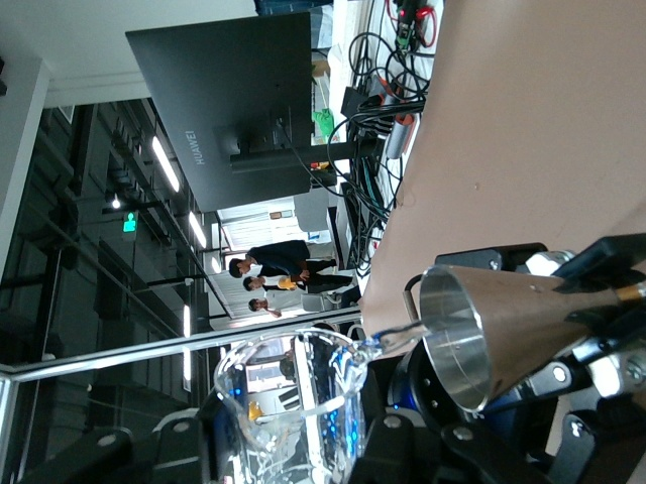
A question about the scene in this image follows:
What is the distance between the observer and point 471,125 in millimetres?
449

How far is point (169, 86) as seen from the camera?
736mm

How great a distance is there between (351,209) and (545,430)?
91.8 centimetres

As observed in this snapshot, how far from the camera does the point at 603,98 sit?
272mm

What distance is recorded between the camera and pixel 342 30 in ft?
3.472

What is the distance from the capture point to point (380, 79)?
698mm

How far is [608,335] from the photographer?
145 millimetres

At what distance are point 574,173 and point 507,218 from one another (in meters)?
0.105

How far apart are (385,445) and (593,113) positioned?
294 millimetres

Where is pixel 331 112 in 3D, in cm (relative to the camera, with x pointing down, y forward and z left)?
(-47.2, 140.5, -2.2)

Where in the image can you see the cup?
[293,402]

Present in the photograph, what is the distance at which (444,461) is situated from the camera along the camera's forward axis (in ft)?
0.345

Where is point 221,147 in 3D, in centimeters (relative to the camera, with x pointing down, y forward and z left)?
(-21.8, 88.8, 23.7)

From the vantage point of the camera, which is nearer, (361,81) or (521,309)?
(521,309)

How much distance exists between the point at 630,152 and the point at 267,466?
290 millimetres

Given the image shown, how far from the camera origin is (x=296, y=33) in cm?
71.0

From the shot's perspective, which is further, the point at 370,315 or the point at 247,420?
the point at 370,315

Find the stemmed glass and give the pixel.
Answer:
(345, 388)
